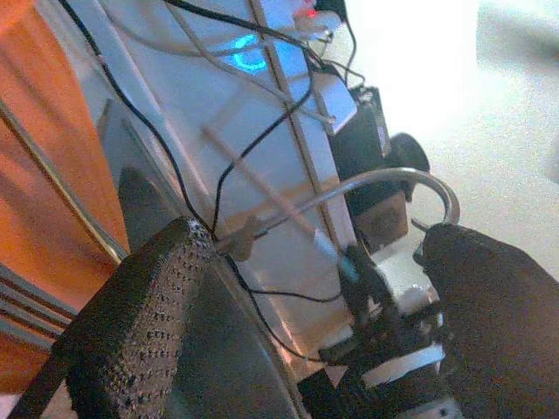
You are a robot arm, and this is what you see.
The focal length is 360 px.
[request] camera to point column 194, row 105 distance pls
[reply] Around 46.3 centimeters.
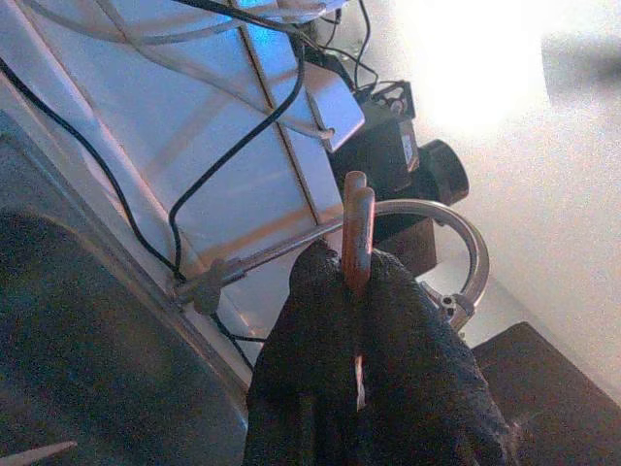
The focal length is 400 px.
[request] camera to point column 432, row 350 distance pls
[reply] Around 6.3 centimeters.
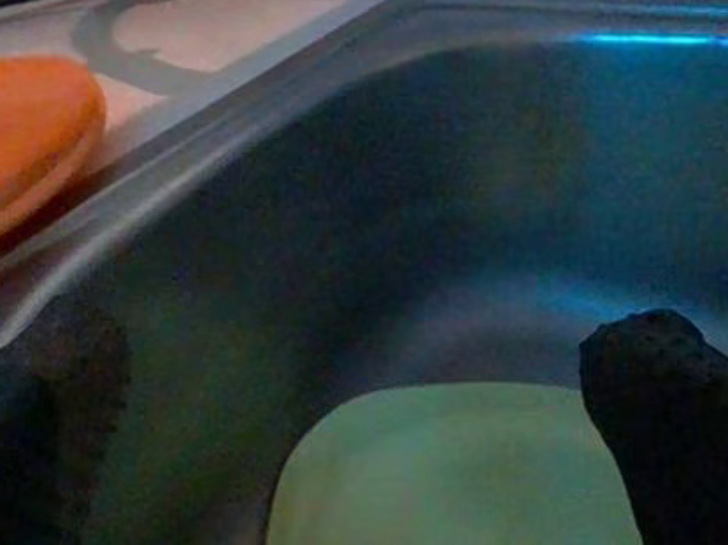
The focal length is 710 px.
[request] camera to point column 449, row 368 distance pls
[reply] Around 40.2 centimeters.
